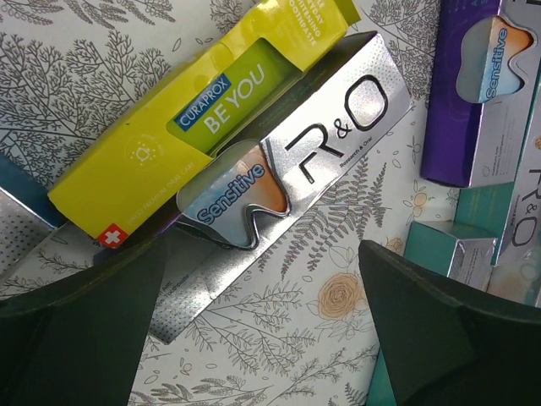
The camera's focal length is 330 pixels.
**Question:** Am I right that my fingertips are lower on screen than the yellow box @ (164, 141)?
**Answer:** Yes.

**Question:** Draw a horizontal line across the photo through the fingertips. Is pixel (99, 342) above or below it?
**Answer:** Pixel (99, 342) appears below the fingertips in the photo.

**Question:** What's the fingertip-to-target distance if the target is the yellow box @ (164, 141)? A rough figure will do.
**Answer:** The Euclidean distance from the gripper fingertips to the yellow box @ (164, 141) is 6 cm.

